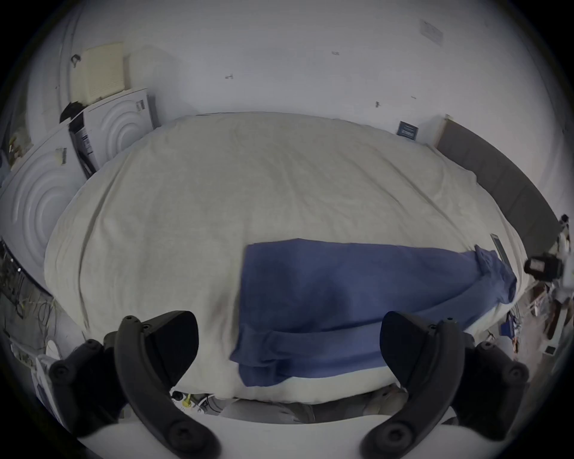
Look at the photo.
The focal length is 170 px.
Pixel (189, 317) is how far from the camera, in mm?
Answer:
73 mm
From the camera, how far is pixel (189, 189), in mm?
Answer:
315 mm
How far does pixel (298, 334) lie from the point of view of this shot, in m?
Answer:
0.165 m
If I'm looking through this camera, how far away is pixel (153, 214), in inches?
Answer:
10.4 in
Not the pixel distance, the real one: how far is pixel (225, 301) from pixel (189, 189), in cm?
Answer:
25.1 cm
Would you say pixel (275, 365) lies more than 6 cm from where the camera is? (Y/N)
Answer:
Y
